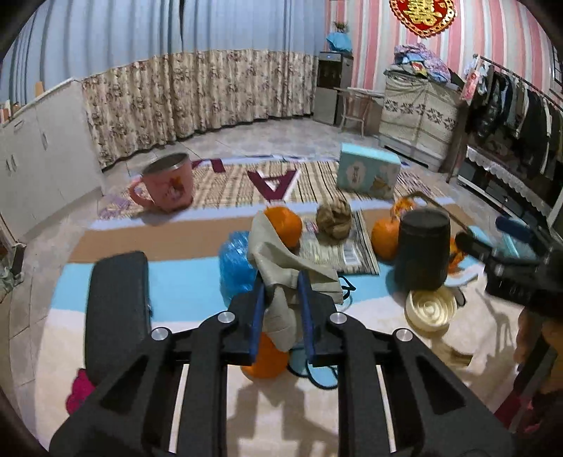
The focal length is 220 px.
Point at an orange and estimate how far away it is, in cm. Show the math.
Location: (283, 223)
Opposite edges: (275, 206), (299, 241)
Span in the image = sqrt((299 - 275)**2 + (241 - 206)**2) = 42 px
Real span ~ 4.8 cm
Distance = focal length * real span / span in the image = 220 * 4.8 / 42 = 25.1 cm
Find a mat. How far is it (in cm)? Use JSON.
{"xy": [183, 281], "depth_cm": 21.2}
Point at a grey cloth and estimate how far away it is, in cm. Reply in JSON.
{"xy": [282, 260], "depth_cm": 11.9}
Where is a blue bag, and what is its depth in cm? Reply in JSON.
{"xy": [234, 267], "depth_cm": 18.4}
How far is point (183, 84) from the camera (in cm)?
165.9
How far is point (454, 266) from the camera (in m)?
0.201
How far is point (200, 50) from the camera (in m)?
1.564
